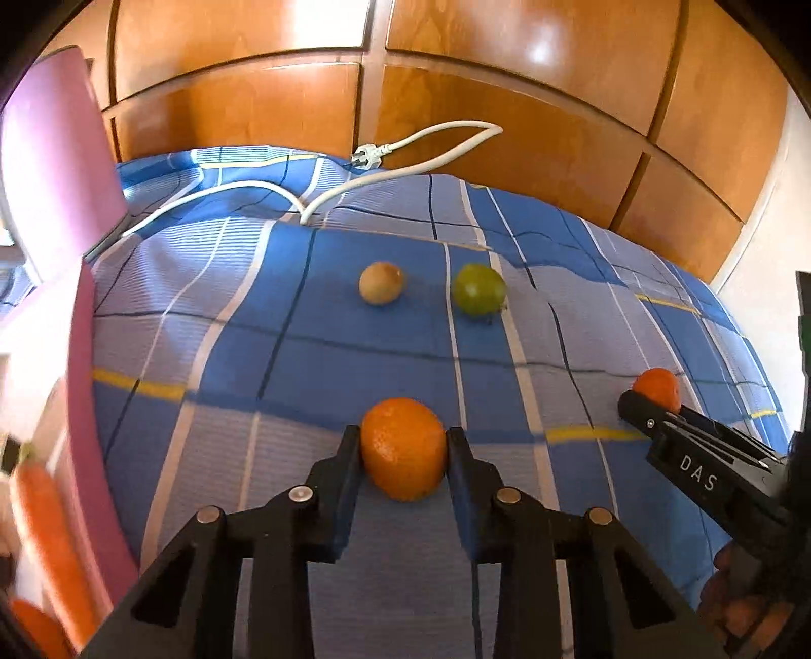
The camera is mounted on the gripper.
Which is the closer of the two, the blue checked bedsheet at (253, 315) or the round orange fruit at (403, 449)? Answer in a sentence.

For the blue checked bedsheet at (253, 315) versus the round orange fruit at (403, 449), closer to the camera is the round orange fruit.

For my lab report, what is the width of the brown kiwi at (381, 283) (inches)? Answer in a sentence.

The true width of the brown kiwi at (381, 283) is 1.1 in.

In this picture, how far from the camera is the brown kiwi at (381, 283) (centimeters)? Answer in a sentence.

From where the picture was taken, the brown kiwi at (381, 283) is about 17.6 cm away.

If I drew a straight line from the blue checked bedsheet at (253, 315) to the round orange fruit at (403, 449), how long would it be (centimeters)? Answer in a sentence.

The blue checked bedsheet at (253, 315) and the round orange fruit at (403, 449) are 12.0 cm apart.

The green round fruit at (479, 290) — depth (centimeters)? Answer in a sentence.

The camera sees the green round fruit at (479, 290) at a depth of 17.6 cm.

